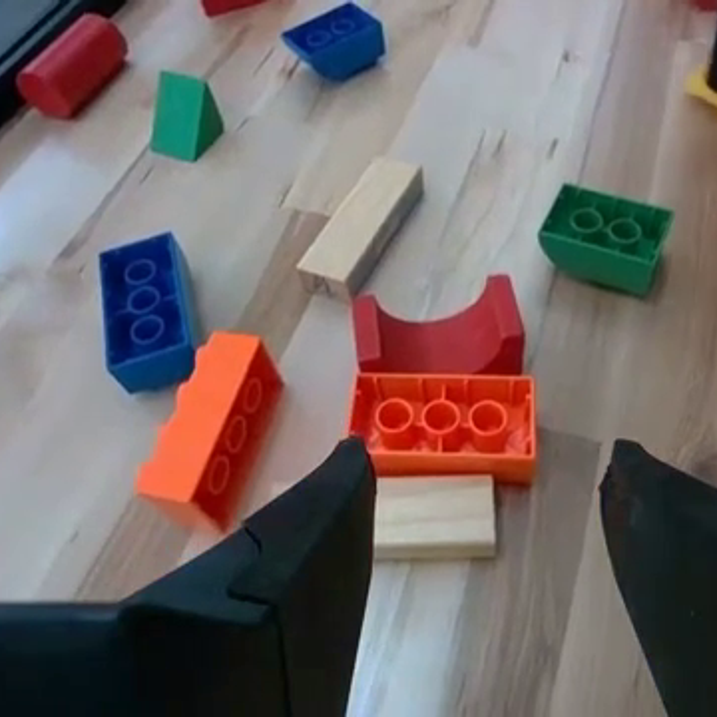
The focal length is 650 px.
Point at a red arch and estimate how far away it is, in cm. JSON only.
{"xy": [437, 327], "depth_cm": 25.8}
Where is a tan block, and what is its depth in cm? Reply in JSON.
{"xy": [435, 520], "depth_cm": 20.7}
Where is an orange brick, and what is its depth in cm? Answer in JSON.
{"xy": [445, 423], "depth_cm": 22.5}
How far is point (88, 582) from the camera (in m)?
0.22
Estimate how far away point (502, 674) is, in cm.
19.4
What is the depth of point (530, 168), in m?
0.32
